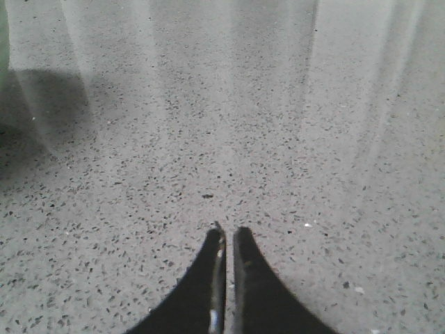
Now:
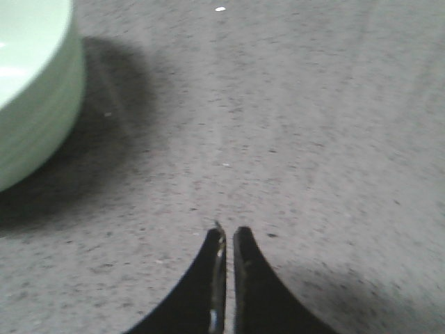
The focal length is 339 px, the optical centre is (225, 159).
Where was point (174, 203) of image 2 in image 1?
[97, 180]
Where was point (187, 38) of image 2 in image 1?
[128, 66]
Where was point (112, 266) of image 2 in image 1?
[9, 243]
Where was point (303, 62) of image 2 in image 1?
[240, 75]
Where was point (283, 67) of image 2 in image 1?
[221, 78]
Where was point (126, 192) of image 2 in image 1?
[42, 175]
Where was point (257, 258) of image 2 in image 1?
on the gripper
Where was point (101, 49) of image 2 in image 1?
[39, 76]
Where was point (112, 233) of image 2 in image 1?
[15, 212]
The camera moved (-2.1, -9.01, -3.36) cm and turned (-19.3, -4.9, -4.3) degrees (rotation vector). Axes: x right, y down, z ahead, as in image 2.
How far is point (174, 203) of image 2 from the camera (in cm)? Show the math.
Match in image 1: (97, 180)
Lens distortion: small
With the camera's turn undone = (97, 180) rotated by (19.3, 4.9, 4.3) degrees = (128, 56)
Shift in y = 56 - 203 = -147 px
Pixels from centre = 56 - 159 = -103 px
Depth = (focal length · move down - pixels from centre · move ahead) / shift = (339 · (-9.01) - (-103) · (-3.36)) / (-147) = (-3054.39 - 346.08) / (-147) = -3400.47 / (-147) = 23.1 cm
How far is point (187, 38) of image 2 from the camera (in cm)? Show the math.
Match in image 1: (128, 66)
Lens distortion: small
With the camera's turn undone = (128, 66) rotated by (19.3, 4.9, 4.3) degrees = (158, -79)
Shift in y = -79 - 38 = -117 px
Pixels from centre = -79 - 159 = -238 px
Depth = (focal length · move down - pixels from centre · move ahead) / shift = (339 · (-9.01) - (-238) · (-3.36)) / (-117) = (-3054.39 - 799.68) / (-117) = -3854.07 / (-117) = 32.9 cm
